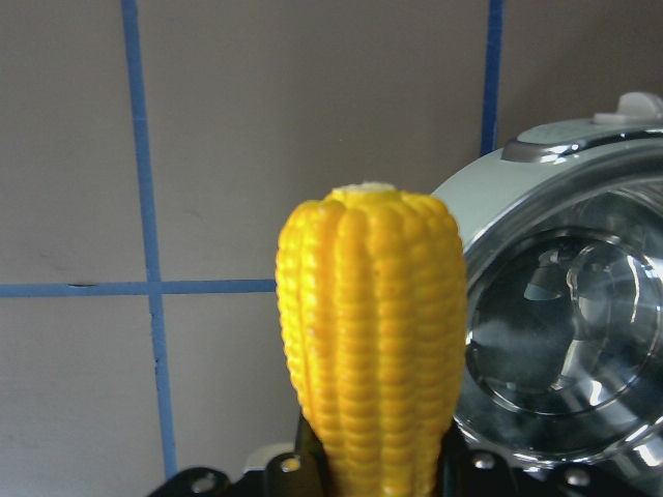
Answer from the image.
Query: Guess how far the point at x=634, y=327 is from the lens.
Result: Around 12.6 in.
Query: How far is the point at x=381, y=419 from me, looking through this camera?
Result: Roughly 4.5 in from the viewpoint.
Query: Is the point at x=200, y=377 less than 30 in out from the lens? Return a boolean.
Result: true
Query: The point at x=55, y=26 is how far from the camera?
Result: The camera is 12.3 in from the point at x=55, y=26.
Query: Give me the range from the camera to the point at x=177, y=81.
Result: The camera is 12.6 in from the point at x=177, y=81.
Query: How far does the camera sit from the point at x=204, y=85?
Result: Somewhere near 12.6 in.
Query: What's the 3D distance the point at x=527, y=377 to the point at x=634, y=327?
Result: Around 3.1 in, point to point.
